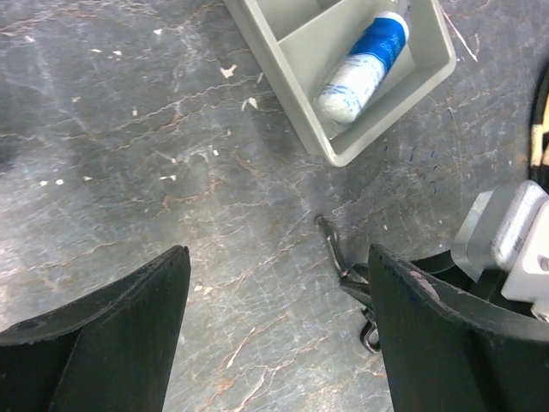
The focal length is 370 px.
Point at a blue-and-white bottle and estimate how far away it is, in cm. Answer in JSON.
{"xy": [347, 92], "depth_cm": 24.2}
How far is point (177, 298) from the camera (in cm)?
12.9
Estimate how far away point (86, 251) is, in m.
0.21
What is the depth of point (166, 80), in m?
0.22
